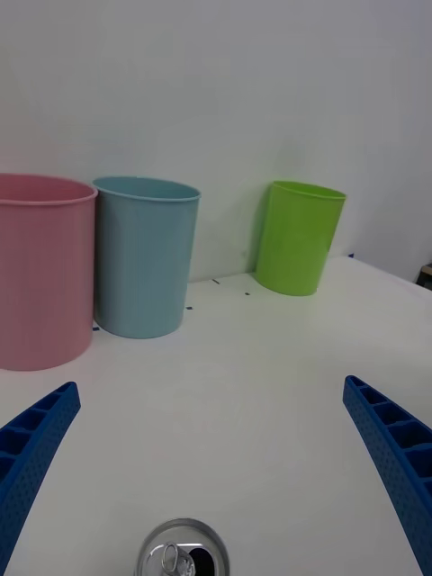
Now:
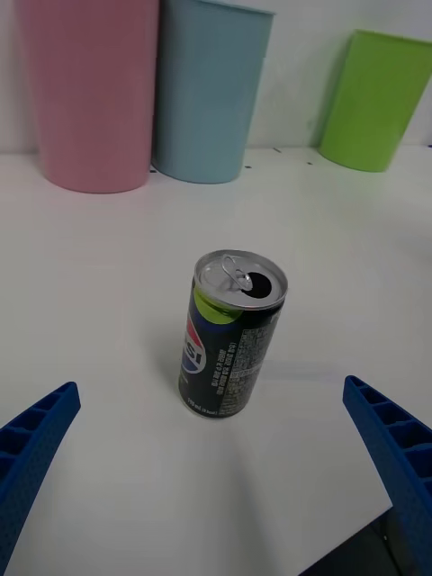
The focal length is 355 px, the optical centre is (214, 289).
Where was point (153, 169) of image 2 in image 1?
[97, 326]
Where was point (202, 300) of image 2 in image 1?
out of view
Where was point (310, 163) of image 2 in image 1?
[247, 293]
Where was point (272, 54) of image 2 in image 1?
[202, 206]
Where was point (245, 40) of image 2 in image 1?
[175, 222]
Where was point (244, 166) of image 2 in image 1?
[186, 306]
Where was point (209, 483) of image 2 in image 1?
out of view
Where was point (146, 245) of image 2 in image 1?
[90, 436]
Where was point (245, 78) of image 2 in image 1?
[179, 248]
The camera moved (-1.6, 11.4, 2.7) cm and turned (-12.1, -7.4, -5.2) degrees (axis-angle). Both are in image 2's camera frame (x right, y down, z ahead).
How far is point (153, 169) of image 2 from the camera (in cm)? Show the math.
In image 1: (97, 326)
Lens distortion: small
Corrected for the turn = (97, 326) rotated by (12.1, 7.4, 5.2) degrees = (146, 242)
Parallax in y = 242 - 169 = 73 px
Pixels from centre = 242 - 289 = -47 px
Depth = (focal length * move down - pixels from centre * move ahead) / parallax = (355 * 11.4 - (-47) * 2.7) / 73 = (4047 - (-126.9)) / 73 = 4173.9 / 73 = 57.2 cm
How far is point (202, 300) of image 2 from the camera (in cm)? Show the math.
In image 1: out of view, so can't triangulate
Depth by eye ≈ 18.6 cm
